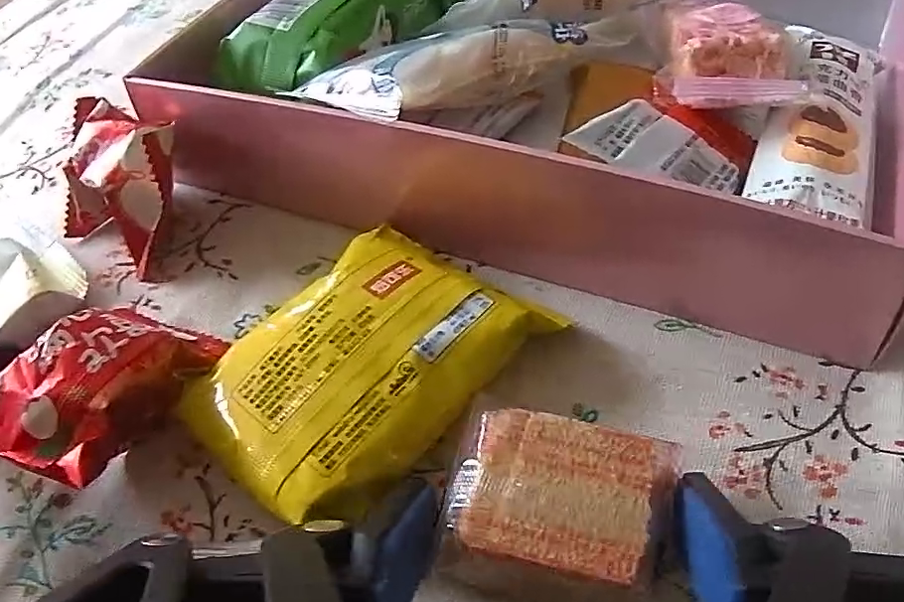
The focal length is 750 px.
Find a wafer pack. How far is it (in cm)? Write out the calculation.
Location: (557, 524)
Endpoints: (447, 484), (665, 539)
Apparent size = sqrt((665 - 447)^2 + (539 - 484)^2) = 225 px
Physical size ≈ 4.0 cm
Depth = focal length * physical size / apparent size = 750 * 4.0 / 225 = 13.3 cm
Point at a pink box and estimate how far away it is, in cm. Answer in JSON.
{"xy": [518, 225], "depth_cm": 19.7}
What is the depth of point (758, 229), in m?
0.169
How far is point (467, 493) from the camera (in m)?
0.129
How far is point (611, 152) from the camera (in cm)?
20.2
